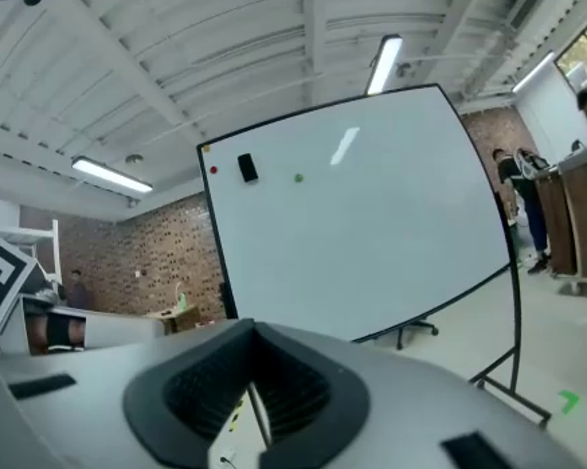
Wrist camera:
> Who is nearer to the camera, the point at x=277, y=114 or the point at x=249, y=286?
The point at x=249, y=286.
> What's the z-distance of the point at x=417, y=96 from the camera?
77 centimetres.
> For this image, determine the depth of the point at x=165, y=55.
110 centimetres.
